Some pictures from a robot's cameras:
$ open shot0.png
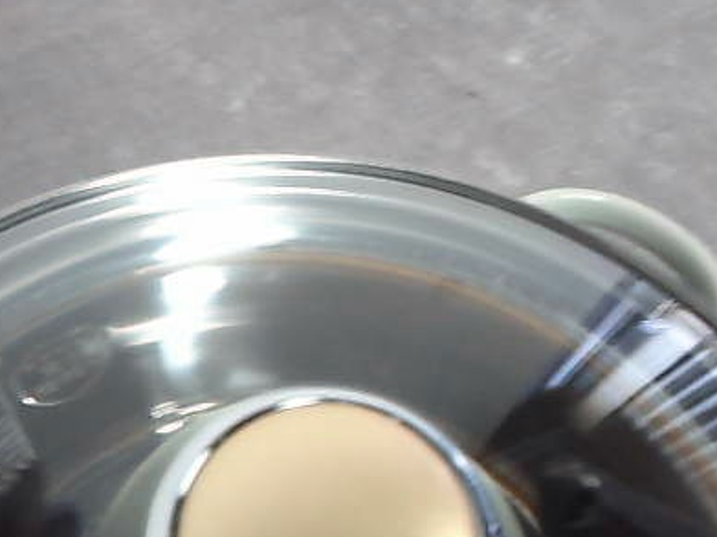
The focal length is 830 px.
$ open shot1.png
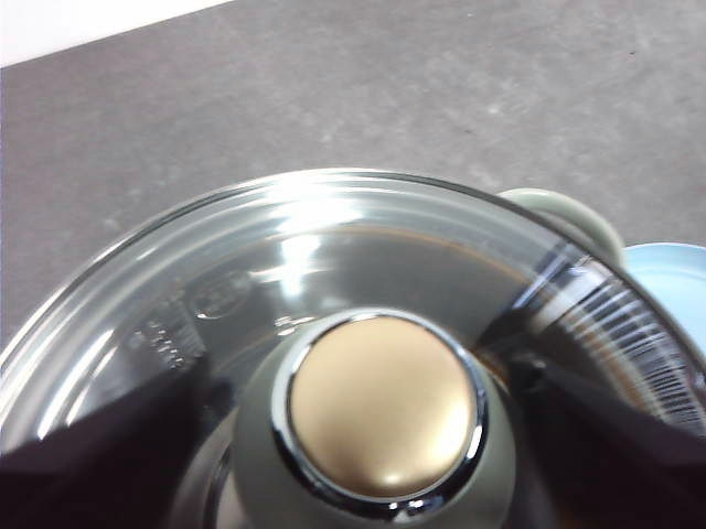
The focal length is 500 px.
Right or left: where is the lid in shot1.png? left
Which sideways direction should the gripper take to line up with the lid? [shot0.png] left
